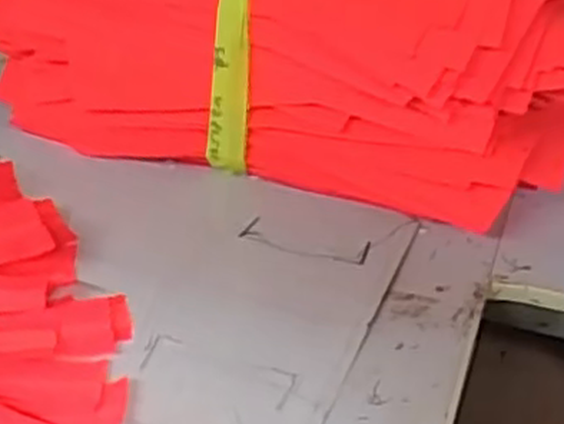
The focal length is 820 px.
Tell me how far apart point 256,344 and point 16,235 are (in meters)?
0.24

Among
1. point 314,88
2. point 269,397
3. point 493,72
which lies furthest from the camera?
point 314,88

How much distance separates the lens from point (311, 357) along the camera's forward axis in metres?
0.67

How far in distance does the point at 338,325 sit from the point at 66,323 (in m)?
0.23

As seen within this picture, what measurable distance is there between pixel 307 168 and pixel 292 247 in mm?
84

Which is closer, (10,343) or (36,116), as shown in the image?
(10,343)

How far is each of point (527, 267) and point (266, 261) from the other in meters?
0.24

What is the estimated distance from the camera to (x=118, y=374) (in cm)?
65.4

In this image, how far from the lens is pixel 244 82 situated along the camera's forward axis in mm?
843

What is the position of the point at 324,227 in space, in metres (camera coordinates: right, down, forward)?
(0.042, 0.015, 0.812)

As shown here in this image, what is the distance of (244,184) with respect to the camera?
892mm

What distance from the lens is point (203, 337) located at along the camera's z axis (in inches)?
27.16

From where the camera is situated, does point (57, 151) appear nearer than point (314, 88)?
No

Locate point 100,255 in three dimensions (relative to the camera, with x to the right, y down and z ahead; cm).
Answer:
(-17.4, 4.2, 79.3)

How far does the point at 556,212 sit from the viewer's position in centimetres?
81.4

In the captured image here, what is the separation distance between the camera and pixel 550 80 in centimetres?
73.7

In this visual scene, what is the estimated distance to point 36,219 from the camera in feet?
2.49

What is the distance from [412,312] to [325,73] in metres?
0.25

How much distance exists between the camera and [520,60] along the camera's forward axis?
0.73 m

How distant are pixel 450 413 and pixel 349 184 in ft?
0.89

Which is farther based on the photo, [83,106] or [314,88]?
[83,106]

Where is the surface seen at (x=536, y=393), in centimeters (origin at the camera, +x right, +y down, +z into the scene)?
(42.4, 30.2, 137.7)

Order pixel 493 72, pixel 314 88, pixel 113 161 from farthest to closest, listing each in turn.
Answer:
pixel 113 161
pixel 314 88
pixel 493 72
